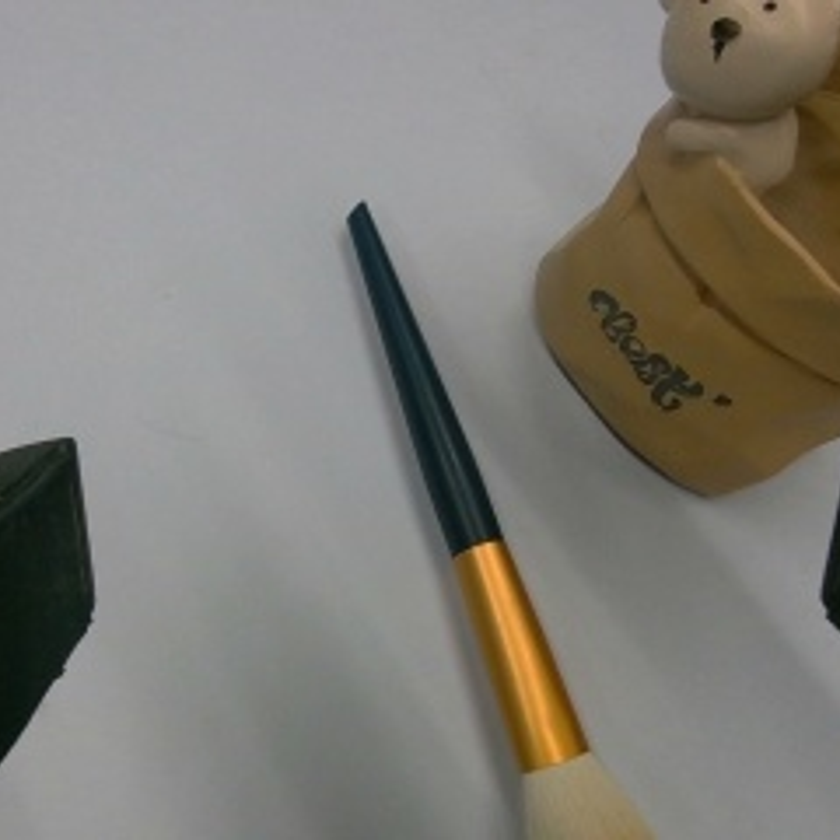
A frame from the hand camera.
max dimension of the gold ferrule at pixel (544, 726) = 0.045 m
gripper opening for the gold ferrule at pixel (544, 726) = 0.013 m
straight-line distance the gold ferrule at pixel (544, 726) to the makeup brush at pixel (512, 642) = 0.017 m
